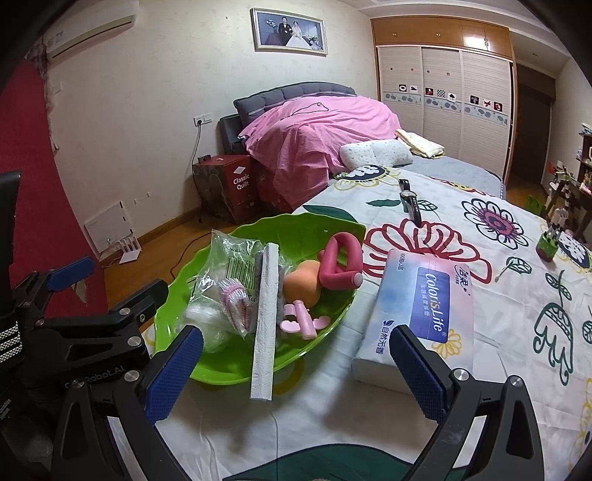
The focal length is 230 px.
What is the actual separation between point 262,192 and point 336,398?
1.787 meters

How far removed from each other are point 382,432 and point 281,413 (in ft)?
0.267

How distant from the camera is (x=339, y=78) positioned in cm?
236.6

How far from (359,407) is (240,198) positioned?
1.773 meters

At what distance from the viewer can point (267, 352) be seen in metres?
0.144

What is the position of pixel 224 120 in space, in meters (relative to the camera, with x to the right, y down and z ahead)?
(-0.676, -1.297, 1.741)

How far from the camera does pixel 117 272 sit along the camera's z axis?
59.19 inches

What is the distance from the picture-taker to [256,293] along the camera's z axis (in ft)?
0.633

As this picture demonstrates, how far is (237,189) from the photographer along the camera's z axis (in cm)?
168.0

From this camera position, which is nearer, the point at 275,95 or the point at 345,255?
the point at 345,255

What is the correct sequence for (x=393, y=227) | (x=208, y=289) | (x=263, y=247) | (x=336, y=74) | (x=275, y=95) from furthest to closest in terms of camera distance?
(x=336, y=74) → (x=275, y=95) → (x=393, y=227) → (x=263, y=247) → (x=208, y=289)

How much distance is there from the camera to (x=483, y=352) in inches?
6.08

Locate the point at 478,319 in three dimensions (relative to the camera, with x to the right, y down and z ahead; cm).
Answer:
(19.4, 6.2, 18.2)

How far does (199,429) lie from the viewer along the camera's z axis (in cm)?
14.0

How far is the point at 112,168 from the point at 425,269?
7.035ft

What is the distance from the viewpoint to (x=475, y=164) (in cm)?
242.8

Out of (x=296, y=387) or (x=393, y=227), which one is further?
(x=393, y=227)

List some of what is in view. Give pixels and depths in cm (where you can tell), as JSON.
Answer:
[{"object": "green leaf-shaped bowl", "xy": [315, 237], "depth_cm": 28.5}, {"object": "pink looped toy", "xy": [339, 265], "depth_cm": 22.7}, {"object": "floral tablecloth", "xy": [518, 296]}, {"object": "peach sponge", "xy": [302, 283], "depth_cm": 20.9}, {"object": "tissue pack", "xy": [422, 315], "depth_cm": 14.8}]
